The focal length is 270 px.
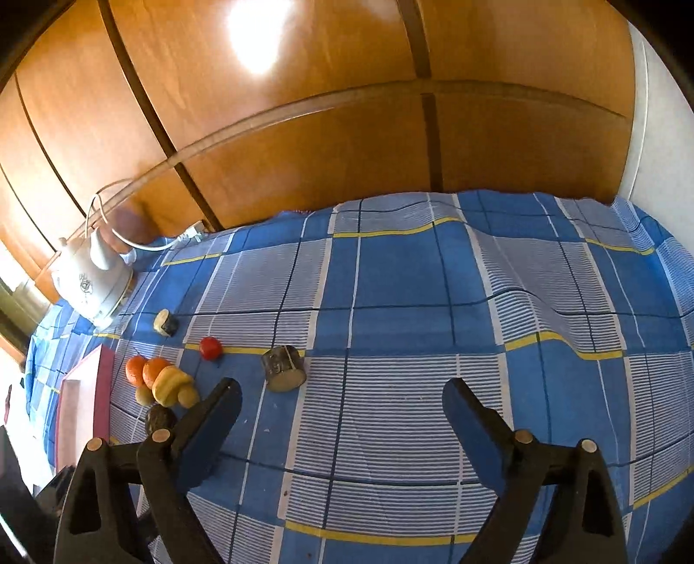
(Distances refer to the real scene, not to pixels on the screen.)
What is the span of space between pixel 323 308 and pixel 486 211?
0.798 ft

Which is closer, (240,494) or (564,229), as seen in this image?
(240,494)

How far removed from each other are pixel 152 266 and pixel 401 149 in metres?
0.50

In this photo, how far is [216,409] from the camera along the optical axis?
8.2cm

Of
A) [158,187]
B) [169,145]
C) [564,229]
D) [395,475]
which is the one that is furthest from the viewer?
[158,187]

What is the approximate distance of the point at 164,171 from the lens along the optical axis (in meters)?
0.34

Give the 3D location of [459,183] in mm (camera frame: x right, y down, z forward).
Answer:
(172, -174, 334)

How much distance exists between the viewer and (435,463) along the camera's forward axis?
0.16 meters

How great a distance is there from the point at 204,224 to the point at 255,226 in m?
0.14

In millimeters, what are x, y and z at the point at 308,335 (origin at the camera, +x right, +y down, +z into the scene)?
(-31, 31, 254)

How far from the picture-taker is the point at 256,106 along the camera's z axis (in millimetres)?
266

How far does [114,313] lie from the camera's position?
37.4 cm

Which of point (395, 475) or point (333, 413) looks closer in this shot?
point (395, 475)

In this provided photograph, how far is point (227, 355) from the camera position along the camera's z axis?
10.37 inches

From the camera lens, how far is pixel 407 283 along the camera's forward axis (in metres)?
0.26

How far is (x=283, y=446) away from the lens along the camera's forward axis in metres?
0.19

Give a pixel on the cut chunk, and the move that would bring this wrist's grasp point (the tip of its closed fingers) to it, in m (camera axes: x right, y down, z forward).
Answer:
(284, 369), offset (-0.046, 0.017, 0.076)

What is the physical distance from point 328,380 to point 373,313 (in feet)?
0.25
